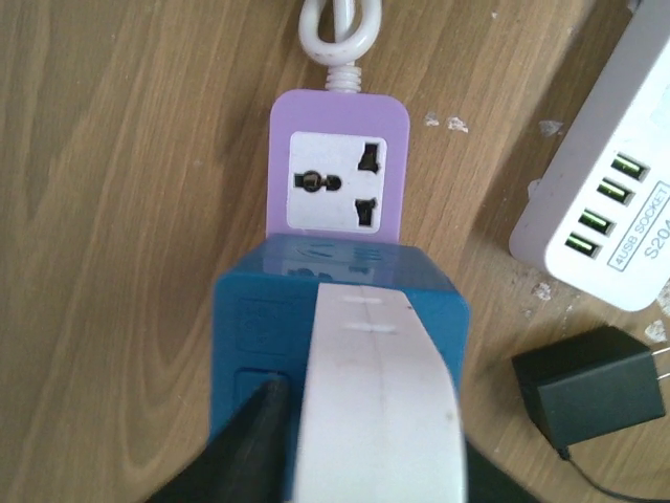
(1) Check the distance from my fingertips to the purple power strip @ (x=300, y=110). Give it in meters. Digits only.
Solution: 0.096
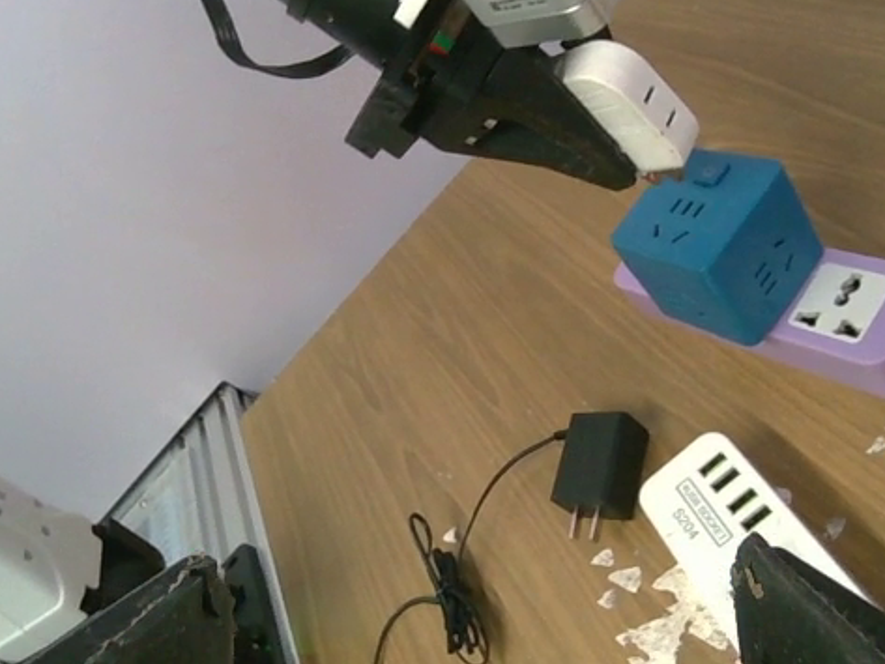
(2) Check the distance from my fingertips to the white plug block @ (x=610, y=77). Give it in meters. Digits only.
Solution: 0.195
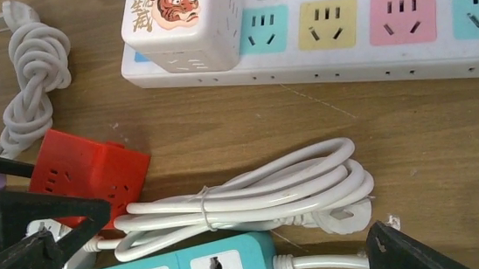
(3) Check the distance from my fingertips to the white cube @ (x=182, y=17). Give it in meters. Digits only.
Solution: 0.131
